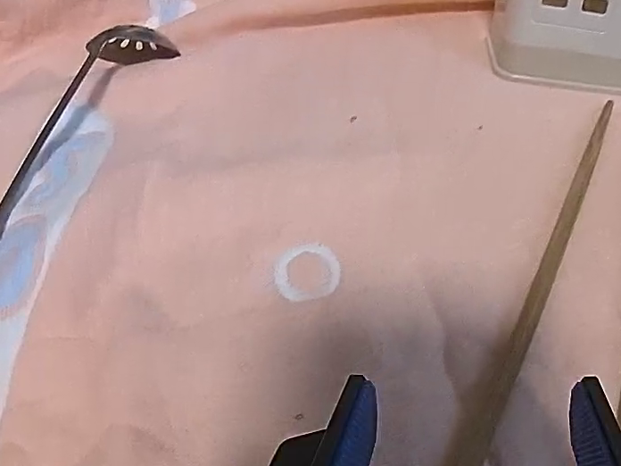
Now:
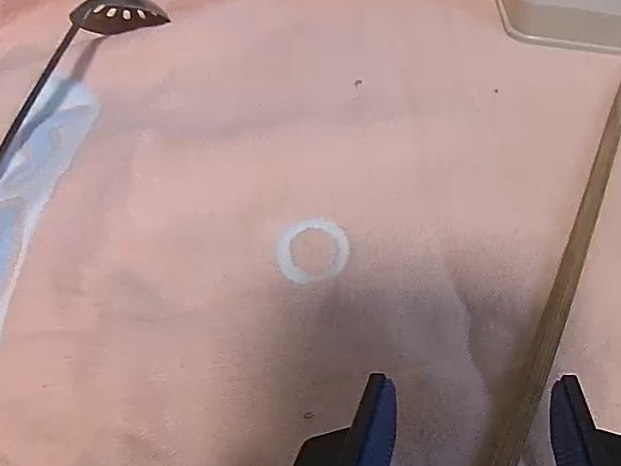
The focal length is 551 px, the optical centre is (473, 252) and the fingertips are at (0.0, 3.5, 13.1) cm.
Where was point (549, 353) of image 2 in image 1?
[513, 368]
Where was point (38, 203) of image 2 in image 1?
[59, 223]
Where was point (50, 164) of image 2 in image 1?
[69, 187]
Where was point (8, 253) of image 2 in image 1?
[30, 267]
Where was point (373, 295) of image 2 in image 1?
[359, 313]
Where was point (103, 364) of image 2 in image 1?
[115, 369]
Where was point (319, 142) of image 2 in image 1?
[315, 174]
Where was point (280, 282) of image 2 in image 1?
[277, 300]
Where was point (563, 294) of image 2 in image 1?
[531, 315]
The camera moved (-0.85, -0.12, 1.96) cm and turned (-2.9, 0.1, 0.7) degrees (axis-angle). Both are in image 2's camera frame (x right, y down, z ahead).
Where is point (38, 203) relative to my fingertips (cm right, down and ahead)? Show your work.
Same point in image 1: (59, 223)
Lens distortion: too large to triangulate
Depth by eye ≈ 16.5 cm
Right of the camera ≈ -17.0 cm
Down from the camera ≈ -1.9 cm
From the fingertips = (right, down, depth) - fingertips = (-17.0, -1.9, 16.5) - (0.0, 3.5, 13.1) = (-17.0, -5.4, 3.4) cm
Is that point where the fingertips would close? no
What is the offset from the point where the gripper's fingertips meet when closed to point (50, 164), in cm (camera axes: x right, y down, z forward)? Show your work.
Same point in image 1: (69, 187)
Lens distortion: too large to triangulate
Depth by eye ≈ 17.8 cm
Right of the camera ≈ -17.7 cm
Down from the camera ≈ -3.6 cm
From the fingertips = (right, down, depth) - fingertips = (-17.7, -3.6, 17.8) - (0.0, 3.5, 13.1) = (-17.7, -7.1, 4.7) cm
Is that point where the fingertips would close? no
